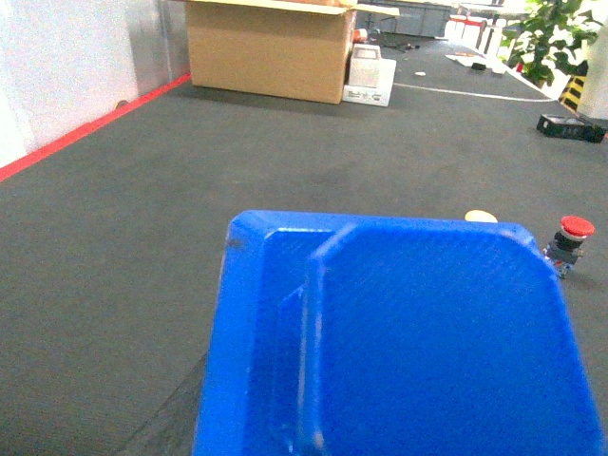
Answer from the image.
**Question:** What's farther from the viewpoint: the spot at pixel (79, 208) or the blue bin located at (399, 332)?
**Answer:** The spot at pixel (79, 208)

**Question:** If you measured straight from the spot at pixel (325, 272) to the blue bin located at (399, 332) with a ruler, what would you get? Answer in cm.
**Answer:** 1.7 centimetres

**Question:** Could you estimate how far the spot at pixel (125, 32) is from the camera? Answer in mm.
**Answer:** 983 millimetres

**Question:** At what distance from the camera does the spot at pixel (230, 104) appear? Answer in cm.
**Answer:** 106.6 centimetres

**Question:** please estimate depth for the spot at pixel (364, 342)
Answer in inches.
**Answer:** 2.5 inches

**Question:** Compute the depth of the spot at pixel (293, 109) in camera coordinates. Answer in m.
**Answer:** 1.076 metres

